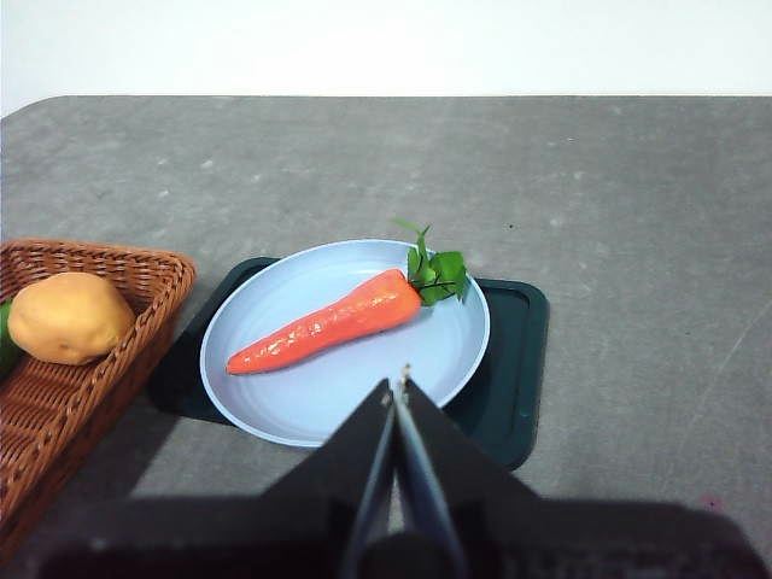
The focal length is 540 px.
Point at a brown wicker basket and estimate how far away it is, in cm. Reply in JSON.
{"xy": [48, 446], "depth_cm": 28.1}
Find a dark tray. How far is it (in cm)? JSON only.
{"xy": [513, 398], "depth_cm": 34.4}
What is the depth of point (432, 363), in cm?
36.8
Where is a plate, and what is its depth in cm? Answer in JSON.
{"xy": [302, 404], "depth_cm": 35.4}
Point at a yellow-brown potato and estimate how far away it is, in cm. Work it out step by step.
Location: (70, 316)
Edges: (50, 276), (90, 362)
Size in pixels = √((90 − 50)² + (362 − 276)²) = 95 px
Physical size ≈ 6.5 cm
Distance from the camera = focal length × physical size ÷ size in pixels = 540 × 6.5 ÷ 95 = 36.9 cm
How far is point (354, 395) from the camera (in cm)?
35.7
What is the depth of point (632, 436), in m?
0.321
